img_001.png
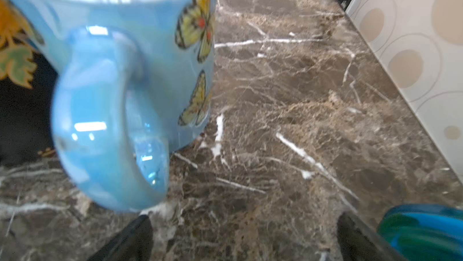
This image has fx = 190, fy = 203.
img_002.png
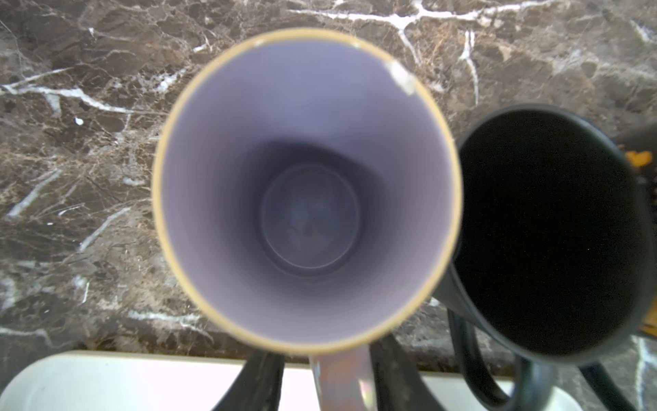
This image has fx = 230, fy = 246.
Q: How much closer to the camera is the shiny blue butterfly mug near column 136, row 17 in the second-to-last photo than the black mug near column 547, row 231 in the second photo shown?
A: 5.4 centimeters.
